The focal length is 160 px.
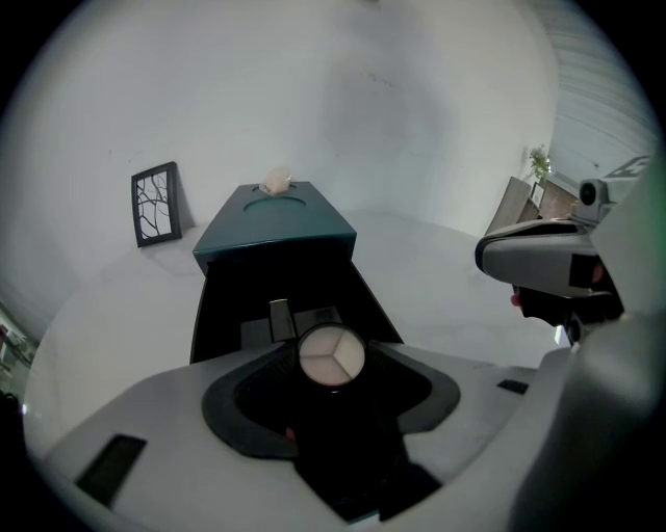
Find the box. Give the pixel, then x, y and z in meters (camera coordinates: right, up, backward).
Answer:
(276, 223), at (-0.054, 0.042, -0.149)

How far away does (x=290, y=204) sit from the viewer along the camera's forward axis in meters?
0.20

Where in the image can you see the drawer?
[260, 301]

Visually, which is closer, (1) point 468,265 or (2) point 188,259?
(2) point 188,259

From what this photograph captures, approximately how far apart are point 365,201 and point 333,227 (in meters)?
0.28

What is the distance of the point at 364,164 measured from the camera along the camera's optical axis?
1.056ft

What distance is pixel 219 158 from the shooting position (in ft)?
0.73

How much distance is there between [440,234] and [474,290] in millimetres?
195

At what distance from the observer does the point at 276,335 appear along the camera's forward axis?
0.11 metres

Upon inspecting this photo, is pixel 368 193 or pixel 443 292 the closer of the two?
pixel 443 292

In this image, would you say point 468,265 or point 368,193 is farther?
point 368,193

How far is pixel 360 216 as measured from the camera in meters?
0.36

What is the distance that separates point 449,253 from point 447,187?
12.53 inches

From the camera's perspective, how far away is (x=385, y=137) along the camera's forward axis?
0.29 meters

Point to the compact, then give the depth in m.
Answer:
(331, 356), 0.092 m

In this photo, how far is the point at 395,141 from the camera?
30.1 cm

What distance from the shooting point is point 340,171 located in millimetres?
319

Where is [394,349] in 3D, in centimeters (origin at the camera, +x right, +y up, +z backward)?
(3.3, -4.3, -7.2)

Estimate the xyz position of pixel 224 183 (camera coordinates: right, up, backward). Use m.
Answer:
(-0.211, 0.165, -0.255)

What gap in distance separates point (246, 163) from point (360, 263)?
0.928 ft
